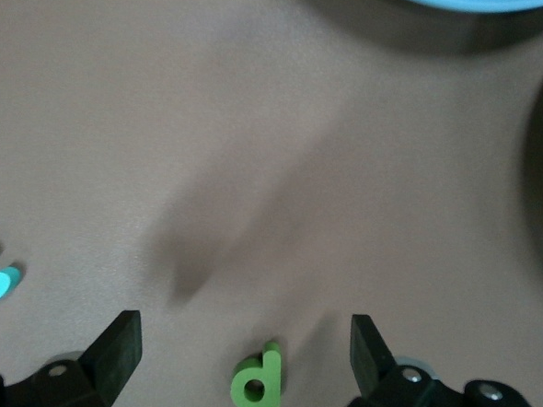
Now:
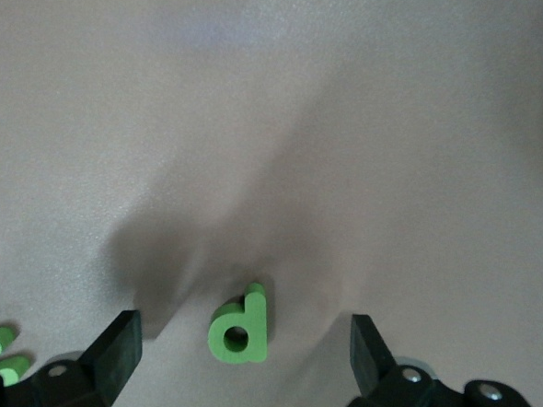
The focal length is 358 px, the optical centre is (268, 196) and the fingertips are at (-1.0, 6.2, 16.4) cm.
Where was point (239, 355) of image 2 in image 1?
[256, 405]
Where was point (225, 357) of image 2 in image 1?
[244, 406]
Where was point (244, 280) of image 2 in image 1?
[263, 338]
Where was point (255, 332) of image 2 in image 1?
[270, 385]
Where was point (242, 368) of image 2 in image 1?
out of view
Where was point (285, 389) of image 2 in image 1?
out of view
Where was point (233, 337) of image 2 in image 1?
[252, 389]
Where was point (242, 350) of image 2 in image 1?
[259, 400]
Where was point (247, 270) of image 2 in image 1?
[265, 329]
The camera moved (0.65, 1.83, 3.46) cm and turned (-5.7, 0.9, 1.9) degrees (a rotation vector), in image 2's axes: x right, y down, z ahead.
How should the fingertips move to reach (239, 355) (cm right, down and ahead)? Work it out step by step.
Match in image 1: (256, 405)
Lens distortion: small
Without the rotation = (256, 405) rotated by (5.7, -0.9, -1.9) degrees = (257, 360)
Disparity in x = 257 - 239 = 18 px
Pixels from centre = 257 - 268 = -11 px
Depth = (focal length × move right - pixels from centre × move ahead) / disparity = (358 × 0.65 - (-11) × 3.46) / 18 = (232.7 - (-38.06)) / 18 = 270.76 / 18 = 15.0 cm
Right of the camera = (x - centre x) × depth / focal length = (239 - 268) × 15.0 / 358 = -1.2 cm
Down from the camera = (y - centre y) × depth / focal length = (355 - 196) × 15.0 / 358 = 6.7 cm
From the fingertips = (right, down, depth) - fingertips = (-1.2, 6.7, 15.0) - (-1.0, 6.2, 16.4) = (-0.2, 0.5, -1.4) cm
Between the fingers? yes
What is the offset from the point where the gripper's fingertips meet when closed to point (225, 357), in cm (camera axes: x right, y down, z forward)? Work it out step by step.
Match in image 1: (244, 406)
Lens distortion: small
Without the rotation = (244, 406) rotated by (5.7, -0.9, -1.9) degrees = (246, 362)
Disparity in x = 246 - 225 = 21 px
Pixels from centre = 246 - 268 = -22 px
Depth = (focal length × move right - pixels from centre × move ahead) / disparity = (358 × 0.65 - (-22) × 3.46) / 21 = (232.7 - (-76.12)) / 21 = 308.82 / 21 = 14.7 cm
Right of the camera = (x - centre x) × depth / focal length = (225 - 268) × 14.7 / 358 = -1.8 cm
Down from the camera = (y - centre y) × depth / focal length = (357 - 196) × 14.7 / 358 = 6.6 cm
From the fingertips = (right, down, depth) - fingertips = (-1.8, 6.6, 14.7) - (-1.0, 6.2, 16.4) = (-0.8, 0.4, -1.7) cm
Between the fingers? yes
